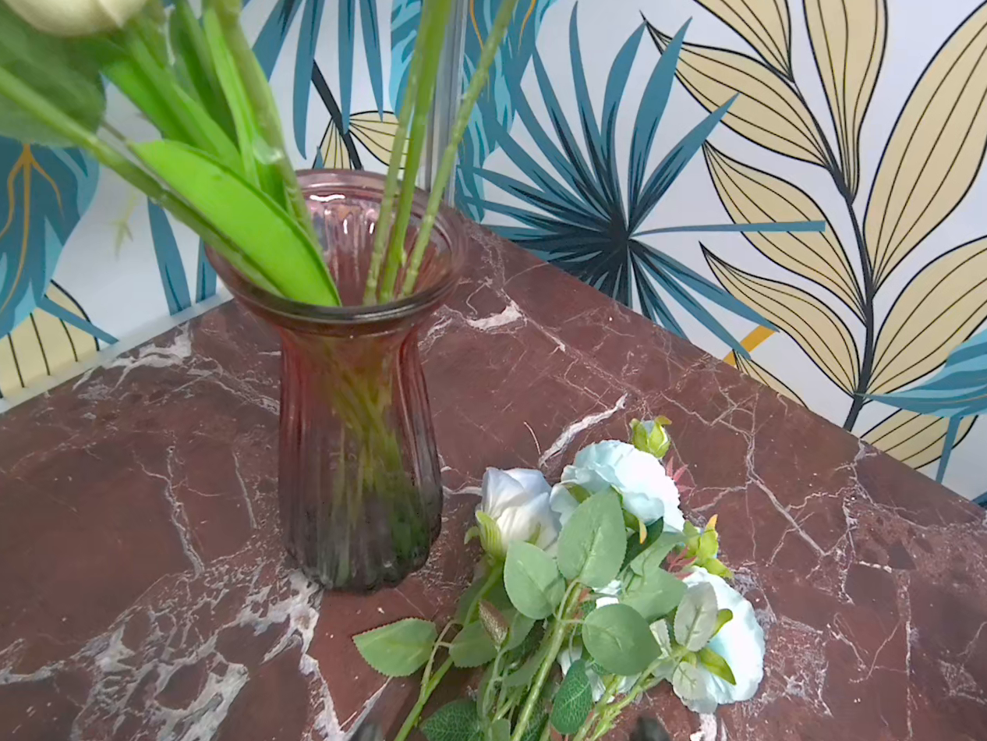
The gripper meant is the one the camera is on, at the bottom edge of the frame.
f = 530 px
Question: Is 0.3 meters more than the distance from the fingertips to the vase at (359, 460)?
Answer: Yes

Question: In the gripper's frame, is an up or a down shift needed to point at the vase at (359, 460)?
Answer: Down

